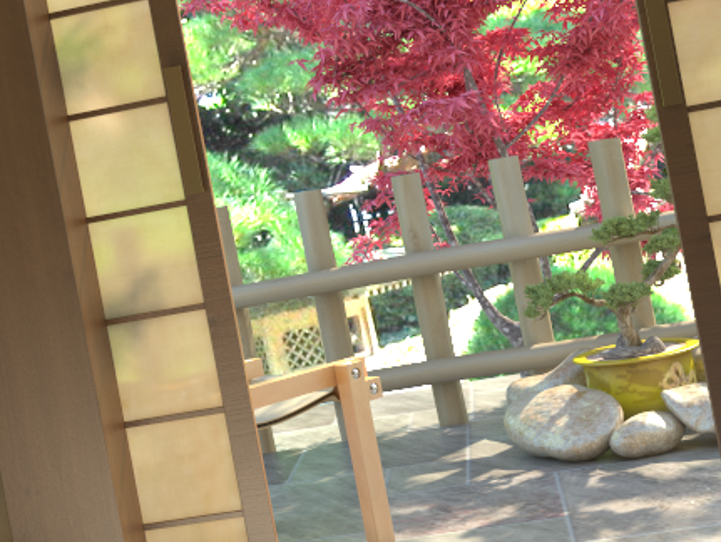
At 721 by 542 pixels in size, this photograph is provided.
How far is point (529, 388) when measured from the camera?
5683mm

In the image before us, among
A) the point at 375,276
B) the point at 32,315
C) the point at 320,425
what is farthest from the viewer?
the point at 320,425

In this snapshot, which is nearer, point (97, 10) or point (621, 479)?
point (97, 10)

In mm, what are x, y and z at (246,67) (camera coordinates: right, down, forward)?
(-730, -1307, 9476)

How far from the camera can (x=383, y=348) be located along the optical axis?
9658 millimetres

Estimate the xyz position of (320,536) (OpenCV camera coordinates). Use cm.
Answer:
(-13, 81, 460)

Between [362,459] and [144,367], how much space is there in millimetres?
968

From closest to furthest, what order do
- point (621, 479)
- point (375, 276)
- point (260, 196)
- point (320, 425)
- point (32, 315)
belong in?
point (32, 315) → point (621, 479) → point (375, 276) → point (320, 425) → point (260, 196)

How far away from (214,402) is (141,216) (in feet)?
1.56

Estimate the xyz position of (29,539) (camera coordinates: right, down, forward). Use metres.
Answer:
(-0.76, 0.62, 3.38)

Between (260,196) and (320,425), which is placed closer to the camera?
(320,425)

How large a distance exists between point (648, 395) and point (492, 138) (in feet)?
5.41

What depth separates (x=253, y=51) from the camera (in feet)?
31.1

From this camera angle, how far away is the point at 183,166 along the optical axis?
3.44m

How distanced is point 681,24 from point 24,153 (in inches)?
59.3

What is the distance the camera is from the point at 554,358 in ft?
19.5

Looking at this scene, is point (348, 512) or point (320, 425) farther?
point (320, 425)

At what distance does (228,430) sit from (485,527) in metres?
1.14

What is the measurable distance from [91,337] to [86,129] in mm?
508

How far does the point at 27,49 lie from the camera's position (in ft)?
10.8

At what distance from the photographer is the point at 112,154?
3502 millimetres

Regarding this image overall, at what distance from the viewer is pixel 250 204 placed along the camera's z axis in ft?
31.2

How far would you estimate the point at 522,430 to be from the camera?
519cm
